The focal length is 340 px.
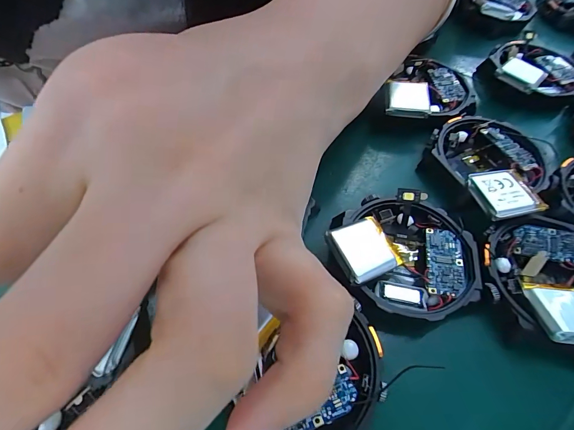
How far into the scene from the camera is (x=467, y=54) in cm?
21.7

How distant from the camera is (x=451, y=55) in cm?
22.3

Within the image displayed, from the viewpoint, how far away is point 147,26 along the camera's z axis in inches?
8.18

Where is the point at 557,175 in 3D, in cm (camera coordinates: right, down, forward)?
(11.9, -1.7, 15.1)

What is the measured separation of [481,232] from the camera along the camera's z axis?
0.432ft

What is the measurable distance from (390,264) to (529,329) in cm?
4.8

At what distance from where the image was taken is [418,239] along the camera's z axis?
5.19 inches

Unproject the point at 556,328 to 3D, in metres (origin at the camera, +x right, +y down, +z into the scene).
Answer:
(0.082, 0.035, 0.105)

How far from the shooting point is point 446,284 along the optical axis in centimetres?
11.7

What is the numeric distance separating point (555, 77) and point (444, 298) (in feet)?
0.535

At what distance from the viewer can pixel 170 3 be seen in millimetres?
206

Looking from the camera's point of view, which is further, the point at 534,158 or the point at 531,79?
the point at 531,79

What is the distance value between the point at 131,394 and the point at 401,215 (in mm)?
109

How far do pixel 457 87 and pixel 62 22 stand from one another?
211 millimetres

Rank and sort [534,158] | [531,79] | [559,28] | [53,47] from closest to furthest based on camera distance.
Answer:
[534,158] < [531,79] < [53,47] < [559,28]

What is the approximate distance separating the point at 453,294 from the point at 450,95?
10.9cm

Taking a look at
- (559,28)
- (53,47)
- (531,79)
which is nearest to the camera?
(531,79)

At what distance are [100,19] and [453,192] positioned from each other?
0.203m

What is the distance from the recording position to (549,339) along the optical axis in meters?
0.106

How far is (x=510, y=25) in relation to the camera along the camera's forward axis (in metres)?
0.219

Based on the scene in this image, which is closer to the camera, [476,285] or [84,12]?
[476,285]

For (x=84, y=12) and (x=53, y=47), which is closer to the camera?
(x=84, y=12)

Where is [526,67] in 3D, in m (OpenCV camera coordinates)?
(0.130, -0.080, 0.187)
